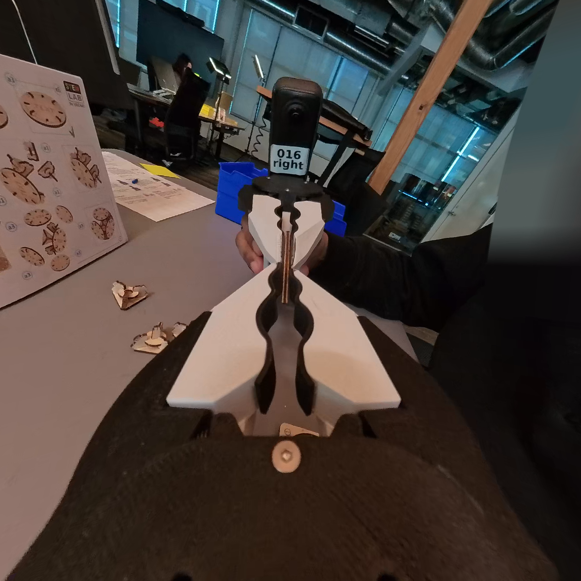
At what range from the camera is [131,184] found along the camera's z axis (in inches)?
18.94

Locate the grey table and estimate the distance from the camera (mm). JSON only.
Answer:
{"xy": [176, 251], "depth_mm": 356}

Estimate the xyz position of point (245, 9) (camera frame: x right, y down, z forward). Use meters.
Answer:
(-0.910, -5.686, 4.938)

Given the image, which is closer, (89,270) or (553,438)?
(553,438)

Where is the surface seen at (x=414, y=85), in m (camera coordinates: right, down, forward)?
(2.302, -3.808, 4.528)

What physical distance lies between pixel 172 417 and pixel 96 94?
38.2 centimetres

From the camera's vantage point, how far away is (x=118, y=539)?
0.04 metres

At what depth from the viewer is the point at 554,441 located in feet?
0.66

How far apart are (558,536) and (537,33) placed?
3.91m

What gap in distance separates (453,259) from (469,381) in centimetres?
16.6

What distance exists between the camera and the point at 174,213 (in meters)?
0.46

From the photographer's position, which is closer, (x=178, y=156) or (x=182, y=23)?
(x=178, y=156)

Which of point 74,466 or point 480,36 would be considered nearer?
point 74,466

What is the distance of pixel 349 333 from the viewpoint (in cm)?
8.7

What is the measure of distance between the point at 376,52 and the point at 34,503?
6.39m

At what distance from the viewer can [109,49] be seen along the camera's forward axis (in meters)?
0.29

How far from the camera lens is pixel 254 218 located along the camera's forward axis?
7.32 inches

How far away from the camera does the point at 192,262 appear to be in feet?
1.14
